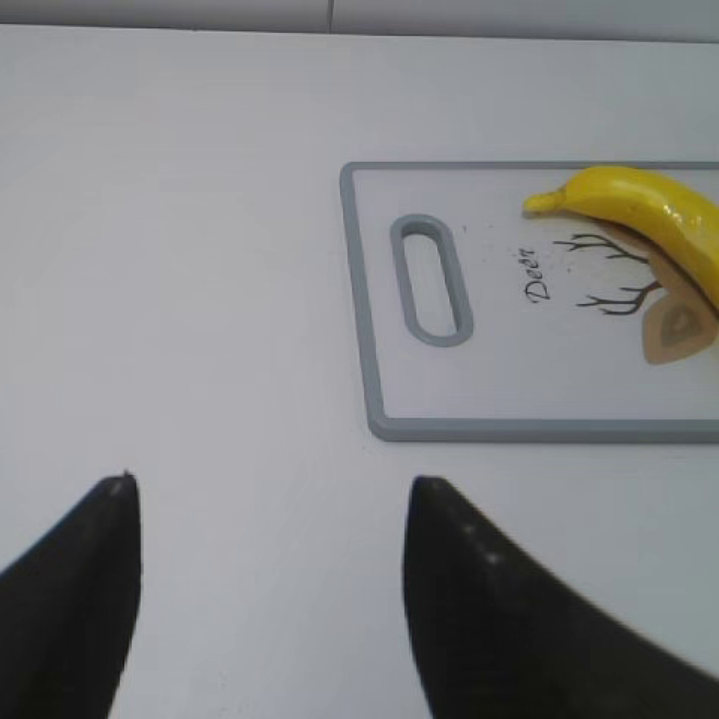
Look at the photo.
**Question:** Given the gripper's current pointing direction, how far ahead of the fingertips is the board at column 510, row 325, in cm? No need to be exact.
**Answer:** 31 cm

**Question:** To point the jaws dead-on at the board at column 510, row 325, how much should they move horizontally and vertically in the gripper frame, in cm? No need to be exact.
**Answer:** Right 14 cm, down 7 cm

